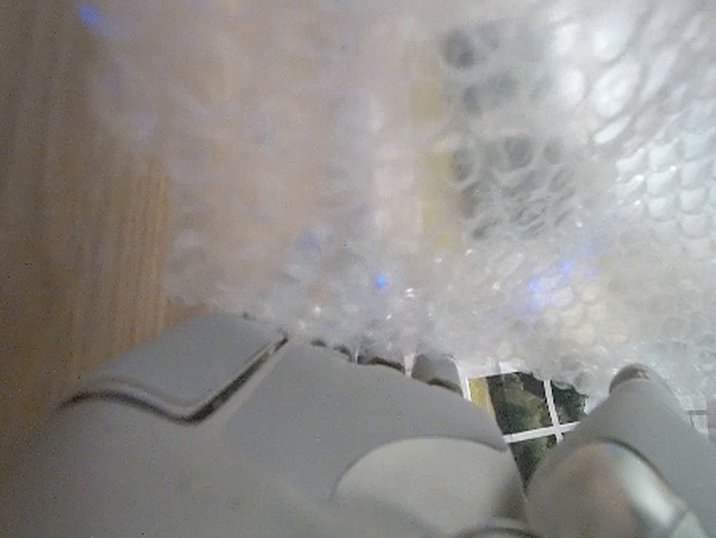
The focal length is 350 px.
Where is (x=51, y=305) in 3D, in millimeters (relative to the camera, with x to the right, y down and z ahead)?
(-81, 10, 107)

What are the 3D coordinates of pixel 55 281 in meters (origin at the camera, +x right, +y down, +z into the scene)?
(-0.081, 0.004, 0.109)

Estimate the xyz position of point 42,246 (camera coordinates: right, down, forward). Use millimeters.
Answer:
(-82, -5, 106)

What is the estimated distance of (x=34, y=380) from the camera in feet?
0.332

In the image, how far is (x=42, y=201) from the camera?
0.352ft

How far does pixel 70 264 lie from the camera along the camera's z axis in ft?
0.375

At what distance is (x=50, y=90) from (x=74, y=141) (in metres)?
0.013

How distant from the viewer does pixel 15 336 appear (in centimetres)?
9.8

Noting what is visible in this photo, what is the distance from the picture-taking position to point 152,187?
0.470ft

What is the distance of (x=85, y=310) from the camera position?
118mm

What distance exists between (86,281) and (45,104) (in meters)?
0.046

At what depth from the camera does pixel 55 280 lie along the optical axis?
0.109 meters

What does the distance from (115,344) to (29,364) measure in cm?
2.8

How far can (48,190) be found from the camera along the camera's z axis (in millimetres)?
109

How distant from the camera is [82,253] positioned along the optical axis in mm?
118
